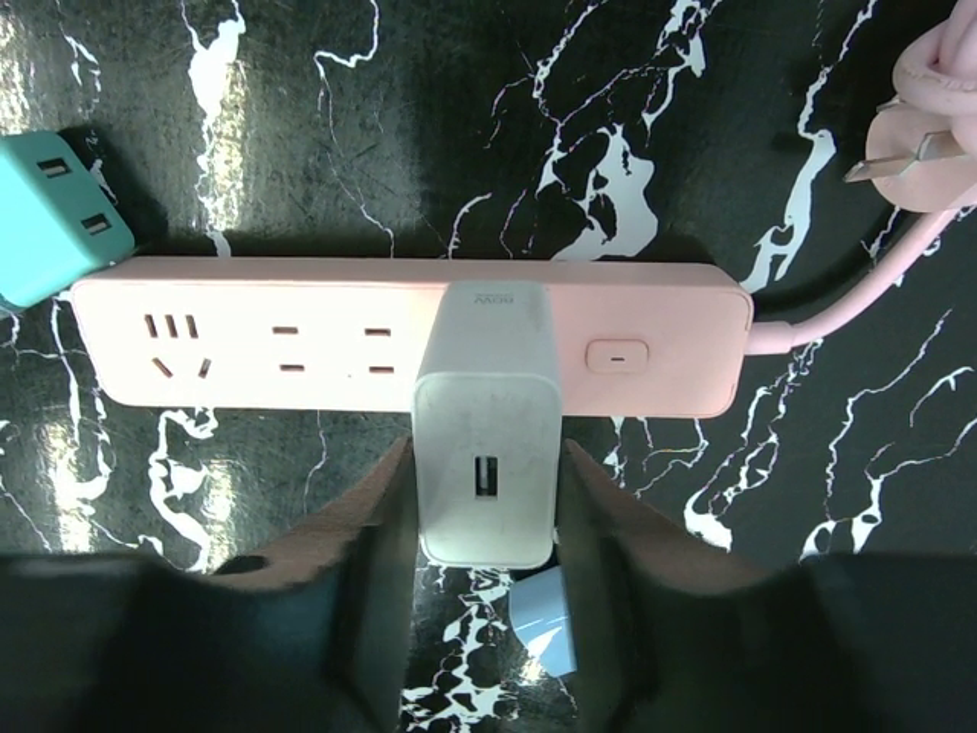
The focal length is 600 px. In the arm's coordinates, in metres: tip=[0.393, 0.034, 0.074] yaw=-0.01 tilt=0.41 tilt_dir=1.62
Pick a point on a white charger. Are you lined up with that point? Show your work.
White charger: pixel (486, 411)
Spot straight below the gripper: (487, 450)
Gap right in the image ≈ 0.001 m
Gap up in the image ≈ 0.023 m
Image right, in the arm's axes = (cos(yaw), sin(yaw)) = (cos(-0.01), sin(-0.01)) = (1.000, -0.010)
Image up, in the arm's axes = (-sin(yaw), cos(yaw)) = (0.010, 1.000)
Move = gap right * image right + gap up * image up = 0.001 * (1.000, -0.010) + 0.023 * (0.010, 1.000) = (0.001, 0.023) m
Goal = tip + move = (0.393, 0.034) + (0.001, 0.023) = (0.394, 0.057) m
Distance to move = sqrt(0.001^2 + 0.023^2) = 0.023 m
Lined up (within 0.02 m)? 0.023 >= 0.02, so no
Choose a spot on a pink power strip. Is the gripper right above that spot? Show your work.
Pink power strip: pixel (180, 332)
Spot straight below the gripper: (487, 450)
Gap right in the image ≈ -0.094 m
Gap up in the image ≈ 0.016 m
Image right, in the arm's axes = (cos(yaw), sin(yaw)) = (cos(-0.01), sin(-0.01)) = (1.000, -0.010)
Image up, in the arm's axes = (-sin(yaw), cos(yaw)) = (0.010, 1.000)
Move = gap right * image right + gap up * image up = -0.094 * (1.000, -0.010) + 0.016 * (0.010, 1.000) = (-0.094, 0.017) m
Goal = tip + move = (0.393, 0.034) + (-0.094, 0.017) = (0.299, 0.051) m
Distance to move = sqrt((-0.094)^2 + 0.017^2) = 0.096 m
Lined up (within 0.02 m)? 0.096 >= 0.02, so no
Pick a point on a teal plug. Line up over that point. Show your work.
Teal plug: pixel (66, 232)
Spot straight below the gripper: (487, 450)
Gap right in the image ≈ -0.121 m
Gap up in the image ≈ 0.046 m
Image right, in the arm's axes = (cos(yaw), sin(yaw)) = (cos(-0.01), sin(-0.01)) = (1.000, -0.010)
Image up, in the arm's axes = (-sin(yaw), cos(yaw)) = (0.010, 1.000)
Move = gap right * image right + gap up * image up = -0.121 * (1.000, -0.010) + 0.046 * (0.010, 1.000) = (-0.121, 0.047) m
Goal = tip + move = (0.393, 0.034) + (-0.121, 0.047) = (0.272, 0.081) m
Distance to move = sqrt((-0.121)^2 + 0.047^2) = 0.130 m
Lined up already (within 0.02 m)? 0.130 >= 0.02, so no
